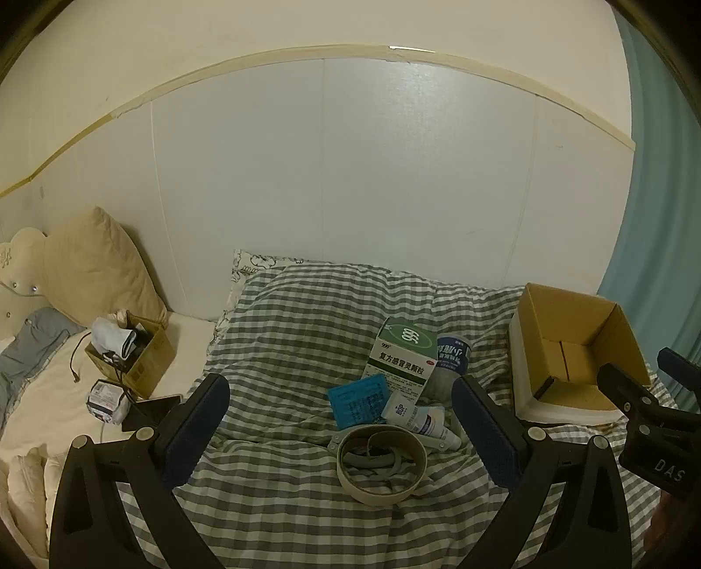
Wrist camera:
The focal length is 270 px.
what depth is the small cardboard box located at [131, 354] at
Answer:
44.3cm
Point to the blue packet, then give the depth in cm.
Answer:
[357, 403], 28.5cm
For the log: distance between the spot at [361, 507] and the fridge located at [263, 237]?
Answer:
I don't see any fridge in this image.
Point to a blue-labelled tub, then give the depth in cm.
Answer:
[454, 356], 33.9cm
